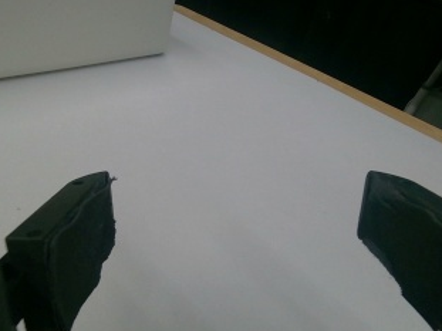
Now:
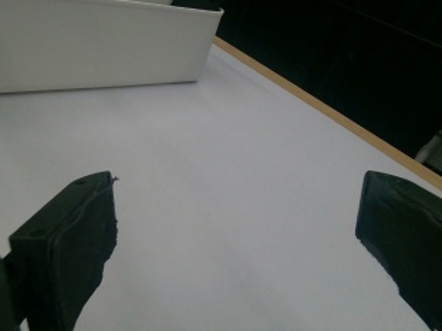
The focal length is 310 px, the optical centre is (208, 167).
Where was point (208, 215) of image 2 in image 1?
[187, 194]
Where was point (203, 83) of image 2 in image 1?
[172, 54]
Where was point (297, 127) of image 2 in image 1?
[278, 90]
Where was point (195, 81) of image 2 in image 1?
[162, 54]
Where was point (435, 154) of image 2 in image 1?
[423, 105]
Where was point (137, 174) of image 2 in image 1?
[103, 159]
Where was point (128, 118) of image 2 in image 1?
[91, 100]
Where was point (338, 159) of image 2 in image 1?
[325, 119]
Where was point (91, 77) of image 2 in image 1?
[44, 60]
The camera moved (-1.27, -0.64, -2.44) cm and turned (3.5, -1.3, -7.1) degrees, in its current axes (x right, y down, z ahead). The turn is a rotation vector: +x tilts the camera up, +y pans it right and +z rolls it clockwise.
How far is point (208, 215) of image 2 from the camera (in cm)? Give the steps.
Same point in image 1: (187, 194)
Lens distortion: small
Corrected for the turn = (187, 194) rotated by (-3.5, 1.3, 7.1) degrees = (190, 211)
Parallax in x = 190 − 208 = -18 px
Pixels from centre = 190 − 208 = -18 px
Depth = (focal length × move right − pixels from centre × move ahead) ÷ parallax = (310 × (-1.27) − (-18) × (-2.44)) ÷ (-18) = (-393.7 − 43.92) ÷ (-18) = -437.62 ÷ (-18) = 24.3 cm
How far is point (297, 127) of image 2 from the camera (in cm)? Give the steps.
Same point in image 1: (278, 90)
Lens distortion: small
Corrected for the turn = (278, 90) rotated by (-3.5, 1.3, 7.1) degrees = (292, 119)
Parallax in y = 119 − 127 = -8 px, too small to triangulate
Depth ≈ 40.5 cm
